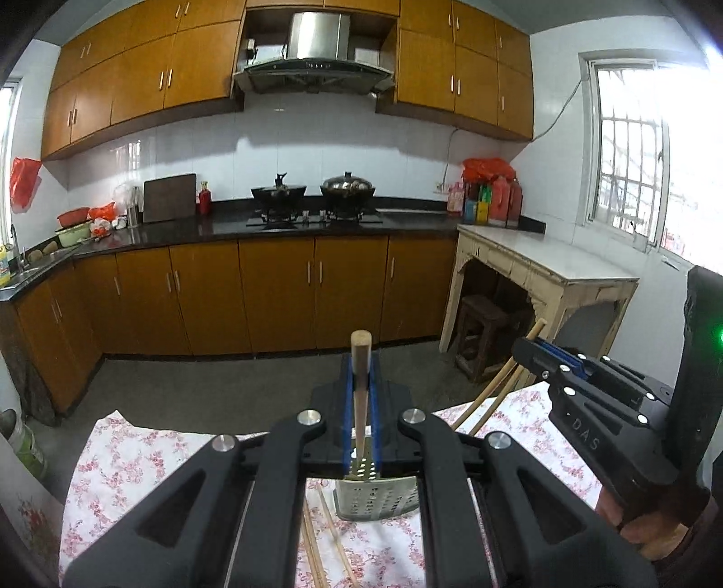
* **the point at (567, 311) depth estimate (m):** 0.83
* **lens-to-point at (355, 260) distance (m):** 1.42
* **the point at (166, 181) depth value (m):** 1.41
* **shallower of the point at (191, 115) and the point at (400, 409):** point at (400, 409)
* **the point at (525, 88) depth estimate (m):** 1.34
